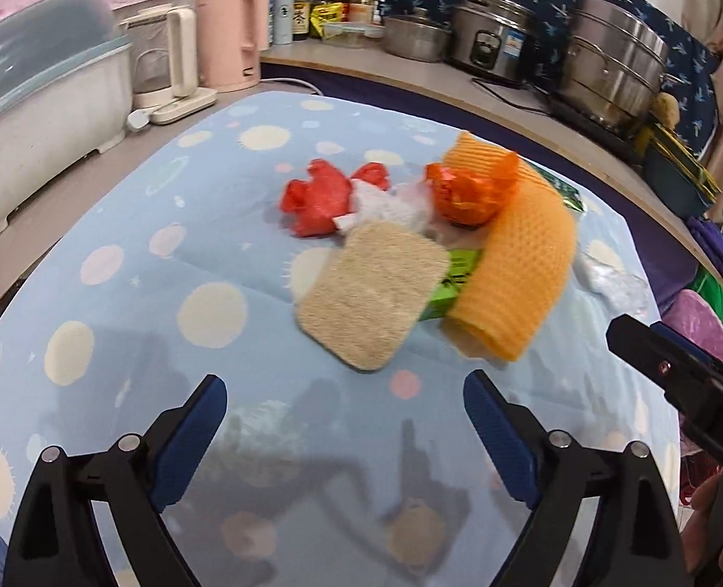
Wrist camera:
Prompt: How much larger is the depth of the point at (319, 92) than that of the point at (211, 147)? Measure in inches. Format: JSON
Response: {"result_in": 9.4}

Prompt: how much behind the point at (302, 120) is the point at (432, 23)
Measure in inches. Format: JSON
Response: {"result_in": 8.6}

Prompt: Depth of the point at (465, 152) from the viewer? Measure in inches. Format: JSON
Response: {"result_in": 10.9}

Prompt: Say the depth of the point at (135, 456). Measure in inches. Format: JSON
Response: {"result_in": 2.3}

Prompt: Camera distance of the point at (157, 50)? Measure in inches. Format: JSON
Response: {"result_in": 18.1}

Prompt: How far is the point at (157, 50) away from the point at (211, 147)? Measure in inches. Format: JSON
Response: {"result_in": 19.7}

